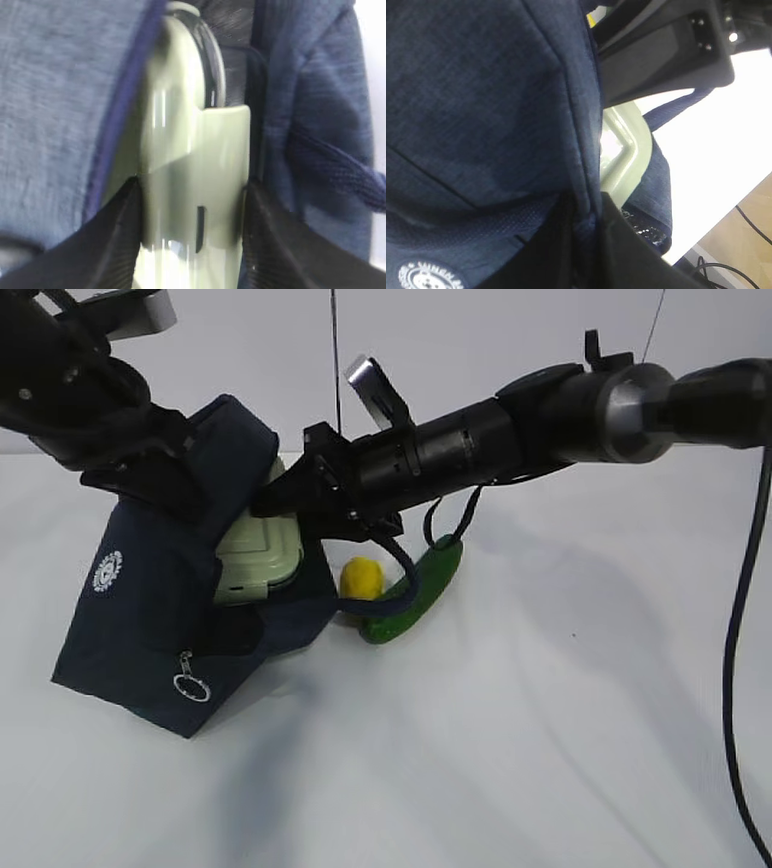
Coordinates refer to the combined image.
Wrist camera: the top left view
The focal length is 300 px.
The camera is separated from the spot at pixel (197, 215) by 95 millimeters.
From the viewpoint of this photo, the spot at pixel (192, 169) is 92 millimeters away.
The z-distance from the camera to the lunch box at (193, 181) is 93 millimeters.
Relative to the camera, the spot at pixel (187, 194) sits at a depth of 94 millimeters.
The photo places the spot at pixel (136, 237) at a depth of 97 millimeters.
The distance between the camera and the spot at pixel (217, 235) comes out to 99 millimeters.
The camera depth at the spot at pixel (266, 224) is 83 millimeters.
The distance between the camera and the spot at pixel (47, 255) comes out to 69 millimeters.
